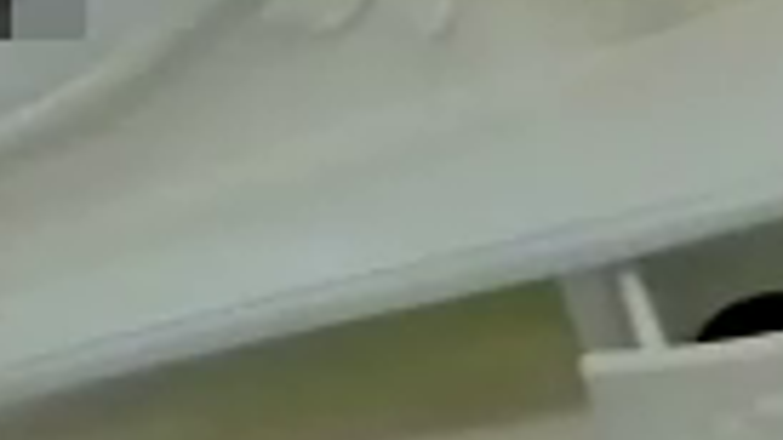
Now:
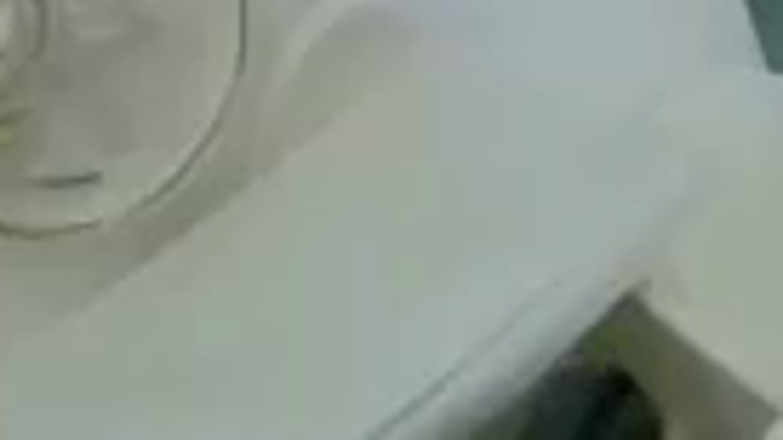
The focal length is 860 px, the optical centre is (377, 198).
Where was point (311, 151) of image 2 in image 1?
out of view
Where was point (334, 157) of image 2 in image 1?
out of view
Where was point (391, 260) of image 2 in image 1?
out of view
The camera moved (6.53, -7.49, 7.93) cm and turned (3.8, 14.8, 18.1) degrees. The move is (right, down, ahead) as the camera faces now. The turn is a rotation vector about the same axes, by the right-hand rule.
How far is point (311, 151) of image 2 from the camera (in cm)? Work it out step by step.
Same point in image 1: out of view, so can't triangulate
Depth by eye ≈ 26.4 cm
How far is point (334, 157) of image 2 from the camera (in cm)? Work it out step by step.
Same point in image 1: out of view, so can't triangulate
Depth by eye ≈ 26.2 cm
